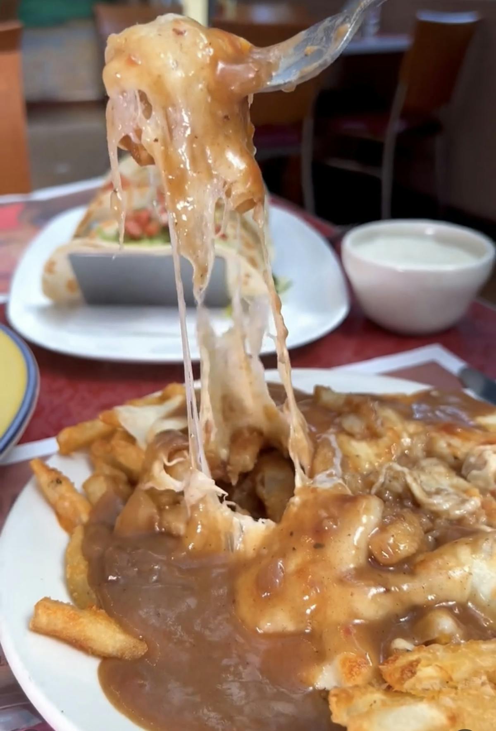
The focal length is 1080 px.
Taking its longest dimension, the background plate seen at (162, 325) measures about 26.5 cm.
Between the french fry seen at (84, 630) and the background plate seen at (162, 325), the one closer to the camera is the french fry.
